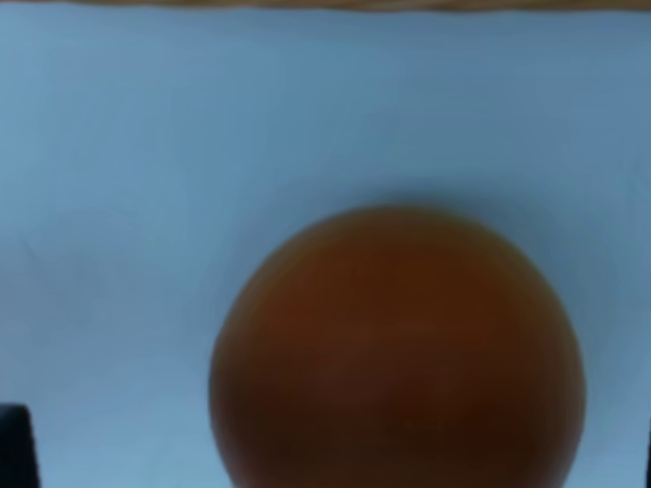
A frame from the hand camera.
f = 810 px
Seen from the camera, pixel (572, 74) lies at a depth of 18.0 centimeters.
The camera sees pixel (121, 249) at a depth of 18.6 centimeters.
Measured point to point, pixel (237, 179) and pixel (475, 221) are 5.4 centimeters apart.
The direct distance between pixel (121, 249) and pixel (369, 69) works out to 7.0 centimeters.
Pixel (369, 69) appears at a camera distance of 18.2 centimeters.
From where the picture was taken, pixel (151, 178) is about 18.5 centimeters away.
